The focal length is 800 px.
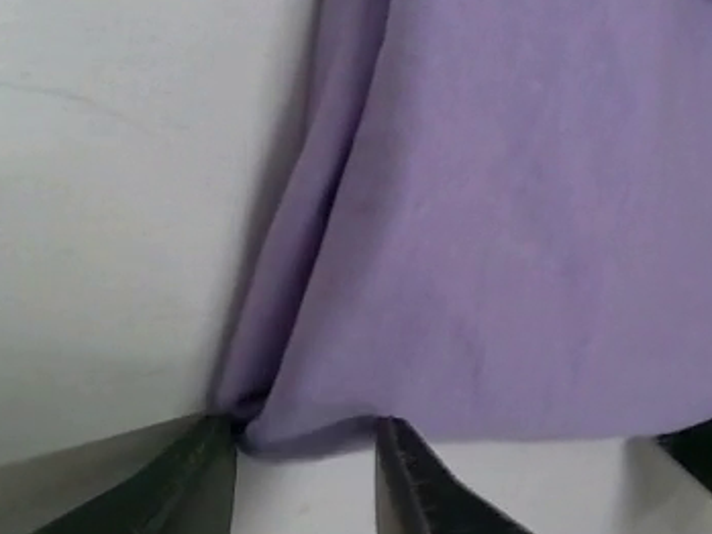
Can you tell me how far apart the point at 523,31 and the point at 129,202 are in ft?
0.302

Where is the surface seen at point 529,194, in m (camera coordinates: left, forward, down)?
(-0.039, 0.185, -0.016)

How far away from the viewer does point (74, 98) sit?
11.1cm

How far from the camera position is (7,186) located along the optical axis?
0.349 ft

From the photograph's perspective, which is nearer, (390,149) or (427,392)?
(390,149)

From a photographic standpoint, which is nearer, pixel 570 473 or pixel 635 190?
pixel 635 190

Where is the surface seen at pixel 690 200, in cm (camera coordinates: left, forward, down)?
(-10.9, 26.6, -2.1)

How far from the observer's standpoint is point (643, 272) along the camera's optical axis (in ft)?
0.807

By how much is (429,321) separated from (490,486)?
0.092 metres

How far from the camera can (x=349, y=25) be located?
0.141 metres

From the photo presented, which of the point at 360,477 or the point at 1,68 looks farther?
the point at 360,477

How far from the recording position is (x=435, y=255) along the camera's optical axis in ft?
0.532

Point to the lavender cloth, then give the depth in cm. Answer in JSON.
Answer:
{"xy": [570, 155], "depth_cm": 19.5}

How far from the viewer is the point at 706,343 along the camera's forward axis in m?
0.293

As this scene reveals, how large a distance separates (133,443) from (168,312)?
0.023m

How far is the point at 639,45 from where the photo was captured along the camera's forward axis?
20.7cm

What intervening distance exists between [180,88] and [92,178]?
2.0 centimetres

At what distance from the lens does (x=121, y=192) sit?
0.120 m
